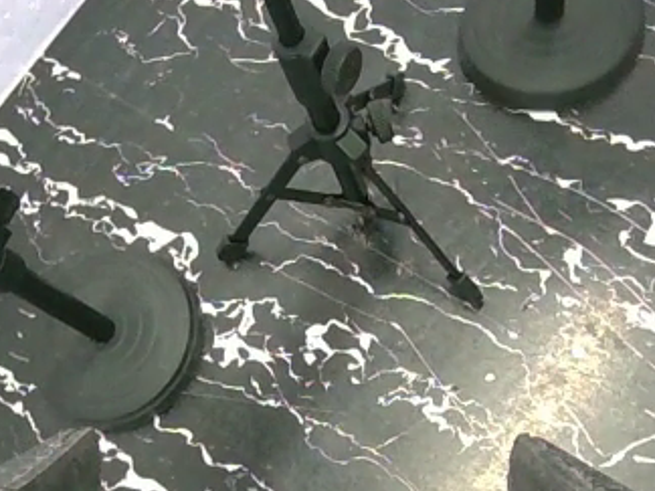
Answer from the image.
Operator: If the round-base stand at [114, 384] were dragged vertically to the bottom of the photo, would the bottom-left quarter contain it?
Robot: yes
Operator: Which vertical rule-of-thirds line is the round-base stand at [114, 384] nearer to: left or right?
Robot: left
